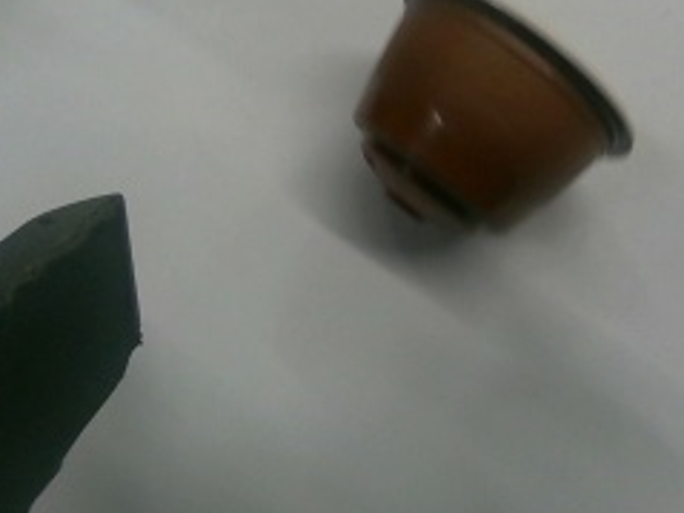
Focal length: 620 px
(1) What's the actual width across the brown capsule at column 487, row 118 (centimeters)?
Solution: Somewhere near 3.9 cm.
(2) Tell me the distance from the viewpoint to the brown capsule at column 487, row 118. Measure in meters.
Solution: Approximately 0.099 m.
